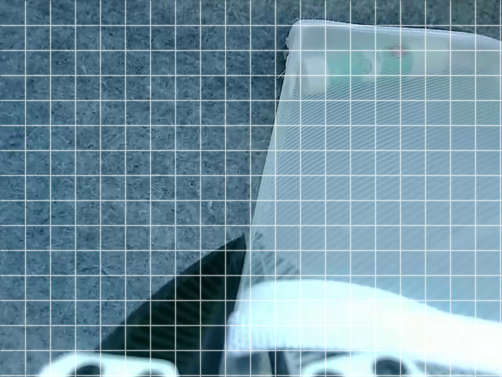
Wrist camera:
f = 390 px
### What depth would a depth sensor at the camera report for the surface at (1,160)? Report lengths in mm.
247

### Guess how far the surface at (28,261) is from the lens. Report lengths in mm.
251

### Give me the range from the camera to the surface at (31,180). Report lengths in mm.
247

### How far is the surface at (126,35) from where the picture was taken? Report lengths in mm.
244

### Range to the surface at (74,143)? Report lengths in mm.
246

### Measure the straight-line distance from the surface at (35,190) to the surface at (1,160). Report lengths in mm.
28

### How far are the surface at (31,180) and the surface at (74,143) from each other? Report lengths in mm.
36

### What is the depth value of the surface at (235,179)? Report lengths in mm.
248

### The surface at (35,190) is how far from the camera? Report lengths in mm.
248

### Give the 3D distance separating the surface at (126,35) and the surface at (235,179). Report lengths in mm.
112

